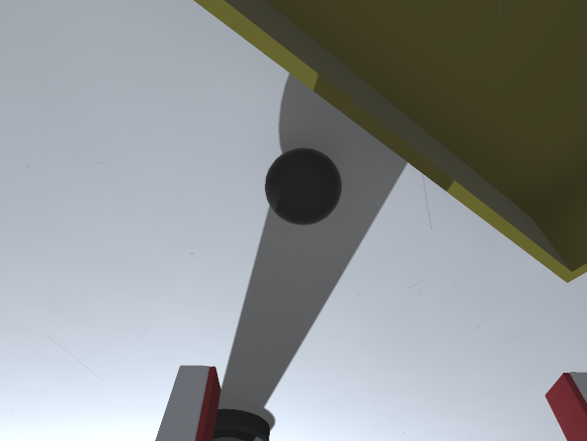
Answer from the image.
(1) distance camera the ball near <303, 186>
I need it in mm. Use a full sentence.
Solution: Seen from the camera, the ball near <303, 186> lies at a depth of 197 mm.
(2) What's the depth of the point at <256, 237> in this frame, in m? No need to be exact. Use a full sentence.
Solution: Seen from the camera, the point at <256, 237> lies at a depth of 0.27 m.
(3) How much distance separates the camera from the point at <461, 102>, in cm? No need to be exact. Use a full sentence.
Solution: The point at <461, 102> sits 21 cm from the camera.
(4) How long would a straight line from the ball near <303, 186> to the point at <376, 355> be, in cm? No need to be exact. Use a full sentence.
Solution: Going straight from the ball near <303, 186> to the point at <376, 355> covers 22 cm.
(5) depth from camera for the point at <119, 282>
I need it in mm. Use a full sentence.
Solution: From the viewpoint of this photo, the point at <119, 282> is 300 mm away.
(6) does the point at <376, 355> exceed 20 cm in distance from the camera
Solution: Yes.
